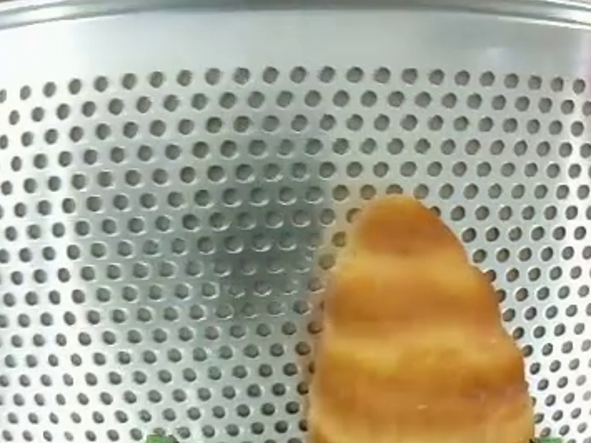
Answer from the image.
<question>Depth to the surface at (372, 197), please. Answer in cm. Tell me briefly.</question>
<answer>Estimated at 18.2 centimeters.</answer>
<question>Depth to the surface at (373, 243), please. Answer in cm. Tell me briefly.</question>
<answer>Estimated at 15.7 centimeters.</answer>
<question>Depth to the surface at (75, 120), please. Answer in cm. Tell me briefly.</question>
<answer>Estimated at 17.0 centimeters.</answer>
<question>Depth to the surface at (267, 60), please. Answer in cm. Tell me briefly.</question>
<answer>Estimated at 17.0 centimeters.</answer>
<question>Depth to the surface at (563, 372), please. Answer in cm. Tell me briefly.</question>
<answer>Estimated at 19.6 centimeters.</answer>
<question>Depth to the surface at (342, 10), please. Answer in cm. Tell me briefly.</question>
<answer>Estimated at 16.8 centimeters.</answer>
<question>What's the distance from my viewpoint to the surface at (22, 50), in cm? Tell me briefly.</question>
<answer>About 16.5 centimeters from the camera.</answer>
